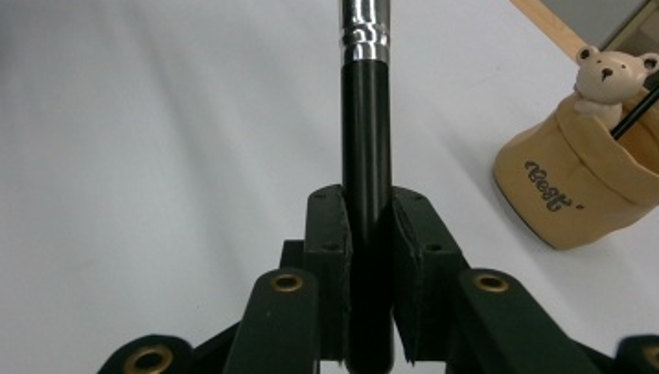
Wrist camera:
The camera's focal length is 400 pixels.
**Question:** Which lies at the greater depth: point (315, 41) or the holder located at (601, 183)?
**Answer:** point (315, 41)

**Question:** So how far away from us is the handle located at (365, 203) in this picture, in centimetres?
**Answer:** around 8.5 centimetres

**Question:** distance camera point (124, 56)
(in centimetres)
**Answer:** around 25.1 centimetres

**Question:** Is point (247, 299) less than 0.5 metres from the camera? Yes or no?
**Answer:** yes

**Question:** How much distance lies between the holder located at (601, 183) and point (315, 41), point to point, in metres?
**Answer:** around 0.212 metres

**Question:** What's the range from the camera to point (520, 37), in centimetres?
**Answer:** around 38.6 centimetres

